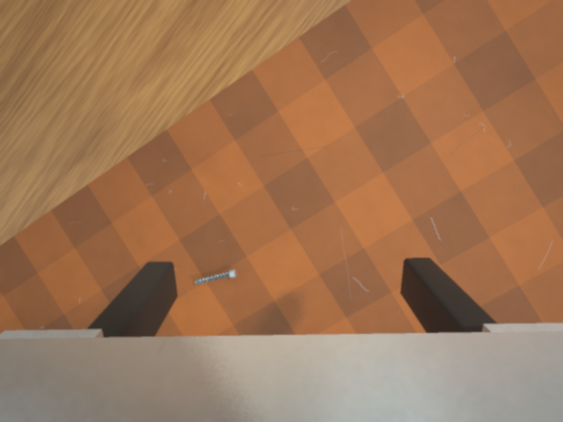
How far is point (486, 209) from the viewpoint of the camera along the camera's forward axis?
0.538 ft

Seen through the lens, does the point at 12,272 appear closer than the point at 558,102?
No

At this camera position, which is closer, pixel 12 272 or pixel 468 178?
pixel 468 178

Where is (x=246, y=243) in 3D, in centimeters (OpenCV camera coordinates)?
(-1.9, 1.8, 17.8)

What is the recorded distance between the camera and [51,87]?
0.599ft

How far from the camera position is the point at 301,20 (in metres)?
0.166

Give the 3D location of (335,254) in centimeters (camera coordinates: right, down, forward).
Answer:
(2.9, 2.4, 17.3)

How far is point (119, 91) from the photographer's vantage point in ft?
0.587

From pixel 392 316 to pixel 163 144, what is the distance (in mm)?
158

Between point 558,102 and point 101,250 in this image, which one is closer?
point 558,102

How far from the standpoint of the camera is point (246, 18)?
0.555 ft

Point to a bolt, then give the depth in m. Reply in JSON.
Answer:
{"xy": [216, 277], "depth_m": 0.177}

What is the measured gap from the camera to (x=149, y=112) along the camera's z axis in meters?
0.178

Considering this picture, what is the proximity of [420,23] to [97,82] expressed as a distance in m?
0.177

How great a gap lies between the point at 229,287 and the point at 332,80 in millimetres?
126

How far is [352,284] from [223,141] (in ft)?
0.345

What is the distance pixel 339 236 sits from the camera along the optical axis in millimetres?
172

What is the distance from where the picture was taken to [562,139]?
158 millimetres
